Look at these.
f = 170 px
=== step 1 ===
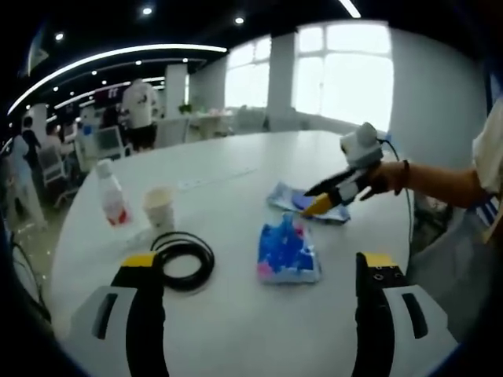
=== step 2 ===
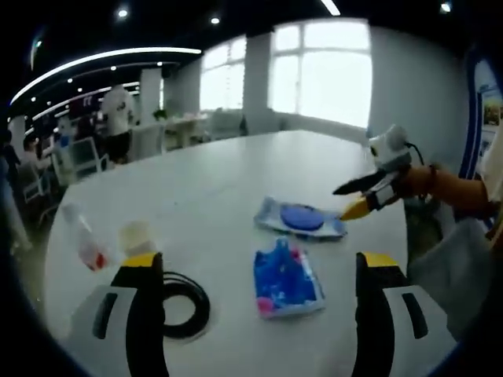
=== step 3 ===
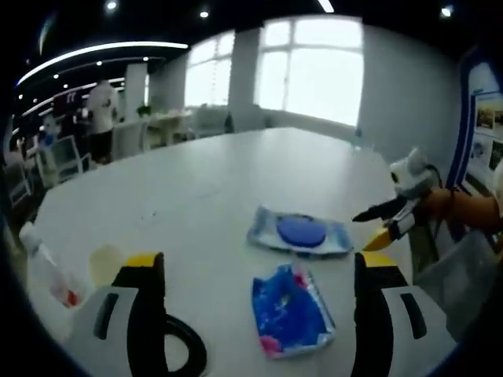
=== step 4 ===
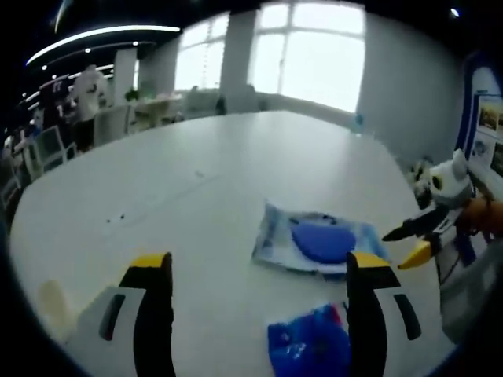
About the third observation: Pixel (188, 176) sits 0.534 m from the camera.
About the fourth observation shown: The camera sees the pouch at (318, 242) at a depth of 0.224 m.
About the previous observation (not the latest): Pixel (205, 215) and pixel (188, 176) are 0.224 m apart.
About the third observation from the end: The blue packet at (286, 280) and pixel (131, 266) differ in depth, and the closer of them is pixel (131, 266).
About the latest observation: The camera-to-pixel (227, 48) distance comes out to 2.201 m.
